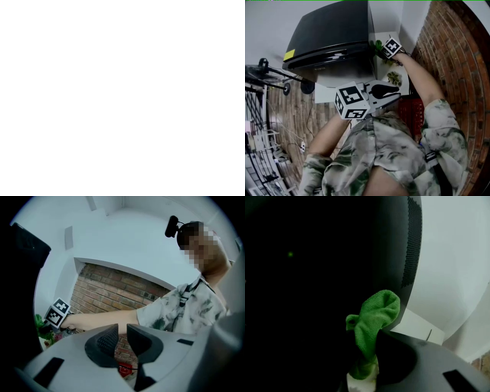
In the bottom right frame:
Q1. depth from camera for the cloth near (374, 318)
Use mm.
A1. 97

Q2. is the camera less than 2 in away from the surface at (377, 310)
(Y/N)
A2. N

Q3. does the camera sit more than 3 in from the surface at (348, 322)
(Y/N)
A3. Y

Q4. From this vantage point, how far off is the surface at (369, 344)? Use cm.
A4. 9

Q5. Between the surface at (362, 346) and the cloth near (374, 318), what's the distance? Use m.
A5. 0.04

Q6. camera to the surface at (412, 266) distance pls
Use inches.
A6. 6

